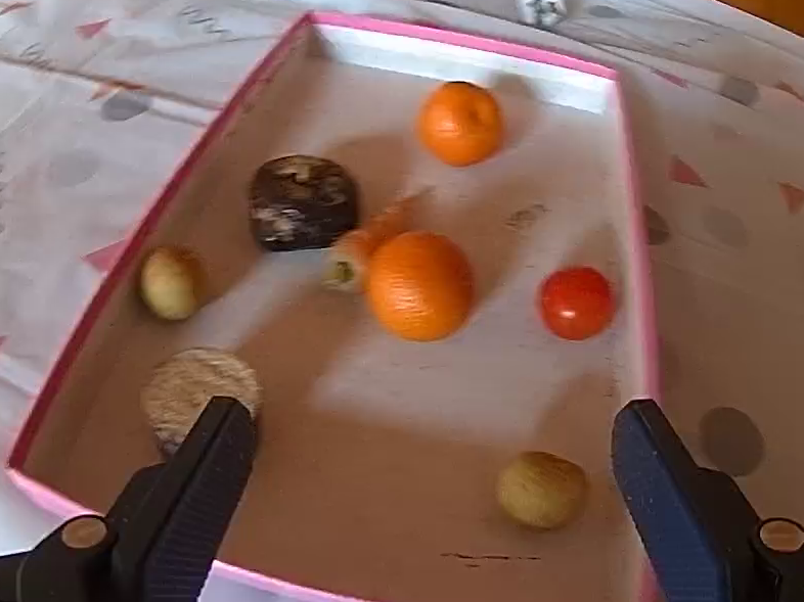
Which object is larger in real-world size, the orange at (x=421, y=290) or the small yellowish fruit at (x=540, y=489)?
Answer:
the orange
Which side of the image would the small yellowish fruit at (x=540, y=489) move toward on its way to the pink tray at (x=387, y=443), the left or the right?
Answer:
left
For the pink tray at (x=387, y=443) to reach the location of the tomato at (x=575, y=299), what distances along the camera's left/right, up/down and forward/back are needed? Report lengths in centimeters.
Answer:
right: 6.7 centimeters; up: 4.5 centimeters; forward: 2.6 centimeters
Relative position in the image: is the tomato at (x=575, y=299) right or left of the orange at (x=421, y=290)?
Answer:
right
If the fingers spread to 4 centimeters, is the tomato at (x=575, y=299) too wide for them?
Answer:
no
Compared to the small yellowish fruit at (x=540, y=489), which way vertically is the tomato at (x=575, y=299) in the image, down or up?
Answer:
up
